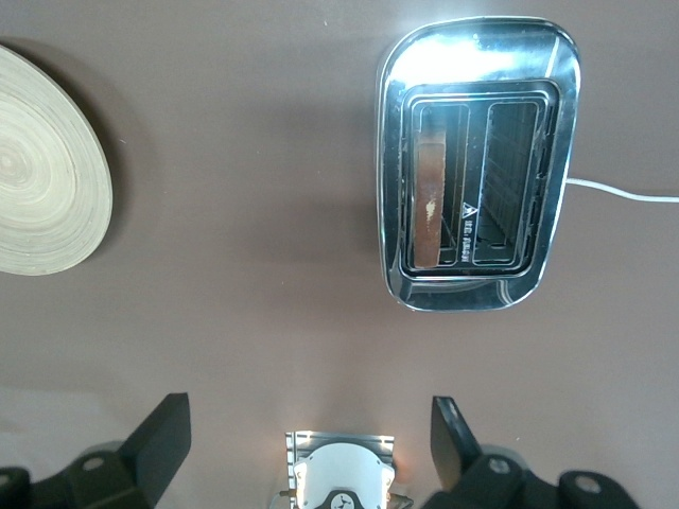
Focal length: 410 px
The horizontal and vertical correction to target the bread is 82 mm to the right and 82 mm up.
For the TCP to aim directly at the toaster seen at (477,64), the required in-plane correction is 112 mm to the right and 184 mm up.
